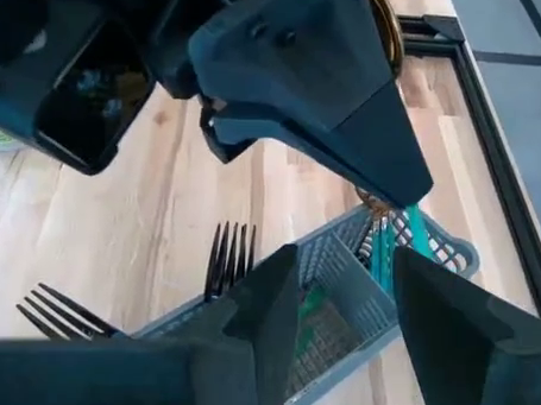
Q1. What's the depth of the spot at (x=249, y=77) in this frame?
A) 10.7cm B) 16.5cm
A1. A

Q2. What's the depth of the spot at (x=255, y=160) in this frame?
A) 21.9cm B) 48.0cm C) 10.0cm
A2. B

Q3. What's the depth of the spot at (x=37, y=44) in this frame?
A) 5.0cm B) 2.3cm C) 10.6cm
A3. C

